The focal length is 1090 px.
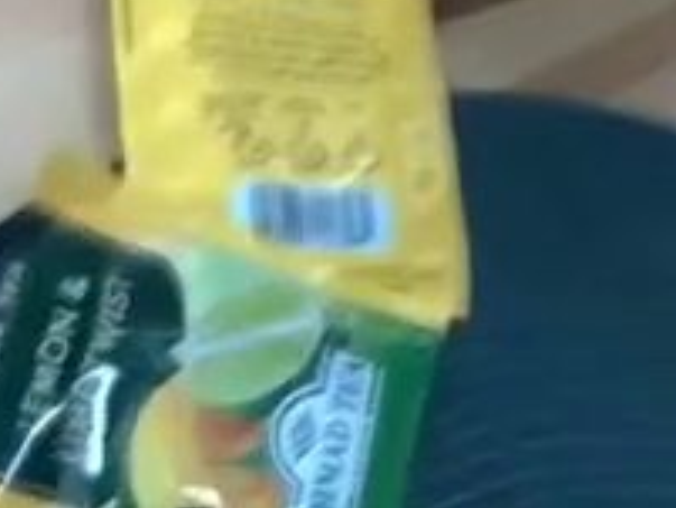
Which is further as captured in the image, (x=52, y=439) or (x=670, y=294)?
(x=670, y=294)

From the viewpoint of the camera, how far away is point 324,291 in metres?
0.19

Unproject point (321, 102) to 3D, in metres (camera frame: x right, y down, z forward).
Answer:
(-0.004, -0.027, 0.205)

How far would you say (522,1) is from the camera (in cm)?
25.3

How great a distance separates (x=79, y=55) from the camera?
0.647 ft

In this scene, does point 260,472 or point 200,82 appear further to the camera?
point 200,82

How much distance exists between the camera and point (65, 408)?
16.2 cm

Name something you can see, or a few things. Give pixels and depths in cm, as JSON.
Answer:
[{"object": "barcode", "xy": [314, 216], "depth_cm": 19.4}]

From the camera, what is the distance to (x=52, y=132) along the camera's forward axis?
18.9 centimetres

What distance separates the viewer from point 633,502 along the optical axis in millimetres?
206

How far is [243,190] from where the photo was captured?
19.1 centimetres

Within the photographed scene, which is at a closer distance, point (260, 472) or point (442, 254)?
point (260, 472)

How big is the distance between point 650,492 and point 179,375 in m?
0.10

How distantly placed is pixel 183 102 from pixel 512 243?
0.234 ft

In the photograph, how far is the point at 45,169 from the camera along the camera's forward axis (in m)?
0.18

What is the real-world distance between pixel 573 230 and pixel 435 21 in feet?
0.17

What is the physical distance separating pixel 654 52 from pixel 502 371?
0.327 ft

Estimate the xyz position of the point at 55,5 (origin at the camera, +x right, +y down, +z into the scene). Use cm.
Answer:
(-5.2, -4.5, 19.9)
